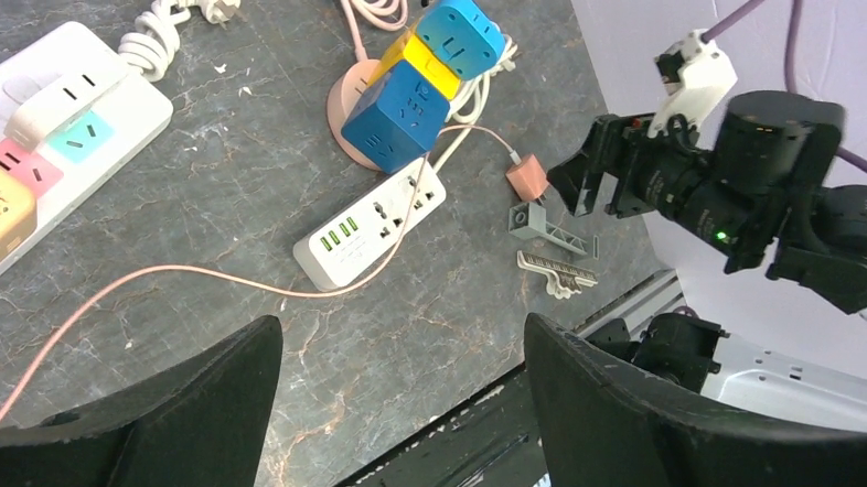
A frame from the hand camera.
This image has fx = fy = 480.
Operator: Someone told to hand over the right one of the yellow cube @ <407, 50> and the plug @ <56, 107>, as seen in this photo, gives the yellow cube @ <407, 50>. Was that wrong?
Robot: no
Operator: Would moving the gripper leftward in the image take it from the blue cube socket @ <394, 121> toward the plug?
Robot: yes
